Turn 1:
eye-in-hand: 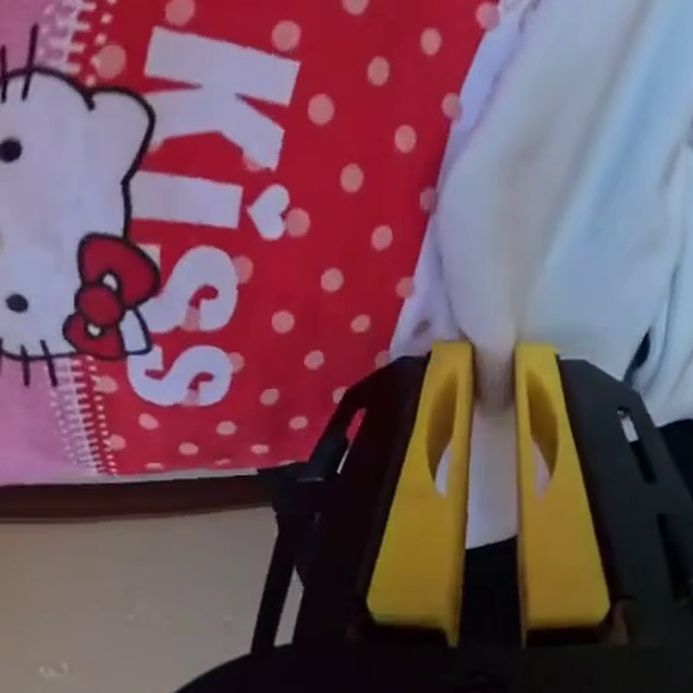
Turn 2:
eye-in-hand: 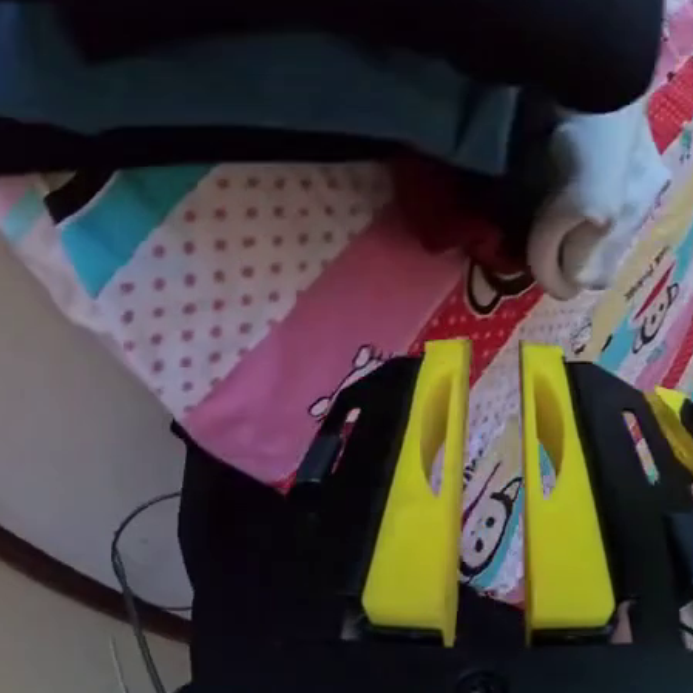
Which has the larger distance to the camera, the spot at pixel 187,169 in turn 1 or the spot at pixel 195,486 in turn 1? The spot at pixel 195,486 in turn 1 is deeper.
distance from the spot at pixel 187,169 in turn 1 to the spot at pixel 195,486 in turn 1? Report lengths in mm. It's about 1051 mm.
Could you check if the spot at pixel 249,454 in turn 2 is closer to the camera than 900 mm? yes
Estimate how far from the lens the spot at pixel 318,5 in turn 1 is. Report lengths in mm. The depth is 100 mm.
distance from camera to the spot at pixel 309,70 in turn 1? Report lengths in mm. About 109 mm from the camera.
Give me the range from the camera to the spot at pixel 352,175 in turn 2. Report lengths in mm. Around 350 mm.
